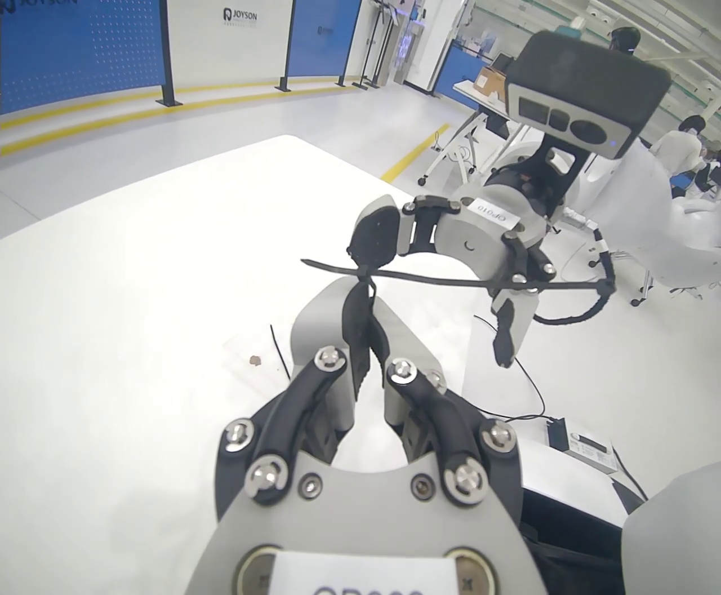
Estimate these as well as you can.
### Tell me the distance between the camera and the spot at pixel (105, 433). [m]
0.21 m

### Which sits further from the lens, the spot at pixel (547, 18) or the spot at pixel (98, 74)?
The spot at pixel (547, 18)

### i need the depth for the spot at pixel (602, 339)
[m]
1.69 m

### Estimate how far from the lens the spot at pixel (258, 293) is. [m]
0.36 m

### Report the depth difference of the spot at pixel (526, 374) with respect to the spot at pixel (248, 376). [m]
1.02 m

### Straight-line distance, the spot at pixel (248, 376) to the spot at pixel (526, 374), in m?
1.40 m

